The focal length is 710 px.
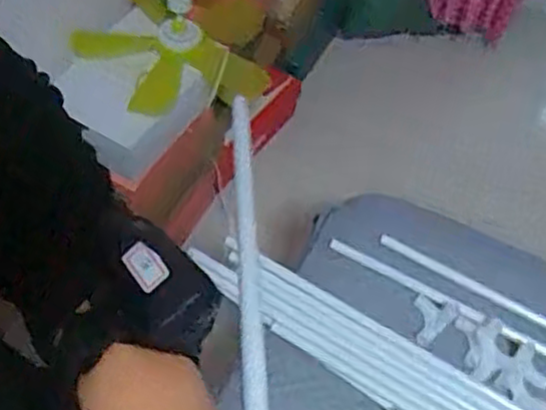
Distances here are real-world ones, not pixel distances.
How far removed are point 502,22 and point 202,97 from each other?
1098 mm

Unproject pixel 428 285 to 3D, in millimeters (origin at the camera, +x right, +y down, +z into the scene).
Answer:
(214, 111, 994)

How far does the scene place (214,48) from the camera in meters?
1.345

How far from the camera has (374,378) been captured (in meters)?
0.912

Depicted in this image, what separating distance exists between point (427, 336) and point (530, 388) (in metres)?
0.142

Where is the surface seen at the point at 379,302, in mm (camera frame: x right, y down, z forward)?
(147, 135, 991)

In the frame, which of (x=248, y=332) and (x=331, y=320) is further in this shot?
(x=331, y=320)

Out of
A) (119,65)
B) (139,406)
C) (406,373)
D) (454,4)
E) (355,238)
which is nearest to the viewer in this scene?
(139,406)

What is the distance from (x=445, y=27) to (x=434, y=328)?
4.524 feet

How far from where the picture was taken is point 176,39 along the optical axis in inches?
52.65

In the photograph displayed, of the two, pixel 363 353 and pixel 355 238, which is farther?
pixel 355 238

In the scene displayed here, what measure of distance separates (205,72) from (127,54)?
0.148 metres

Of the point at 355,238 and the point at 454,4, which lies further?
the point at 454,4

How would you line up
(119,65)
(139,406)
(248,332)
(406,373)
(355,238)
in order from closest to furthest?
(139,406), (248,332), (406,373), (355,238), (119,65)

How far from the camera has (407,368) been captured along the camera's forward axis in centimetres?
91.7

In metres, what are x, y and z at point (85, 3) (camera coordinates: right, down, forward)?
(-0.385, -0.413, 1.462)

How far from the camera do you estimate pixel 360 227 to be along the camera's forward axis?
1.061 meters

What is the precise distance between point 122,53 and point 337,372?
718mm

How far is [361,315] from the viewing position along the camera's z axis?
3.150 ft

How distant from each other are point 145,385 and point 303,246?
72.5 cm

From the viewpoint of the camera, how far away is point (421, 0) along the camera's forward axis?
2.117m

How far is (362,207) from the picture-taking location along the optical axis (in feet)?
3.648

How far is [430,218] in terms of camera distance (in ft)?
3.602
